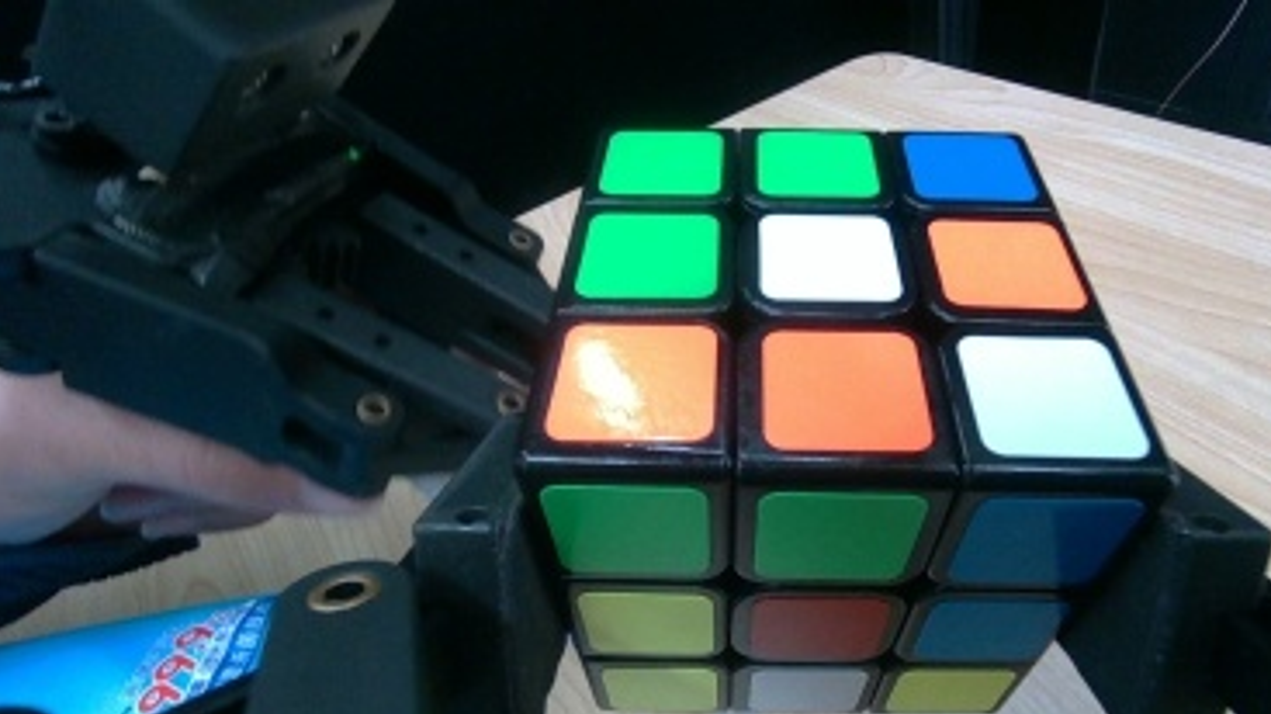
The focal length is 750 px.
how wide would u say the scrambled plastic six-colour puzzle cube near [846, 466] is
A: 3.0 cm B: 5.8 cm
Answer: B
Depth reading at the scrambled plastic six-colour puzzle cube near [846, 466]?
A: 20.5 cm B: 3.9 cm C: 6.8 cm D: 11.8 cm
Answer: C
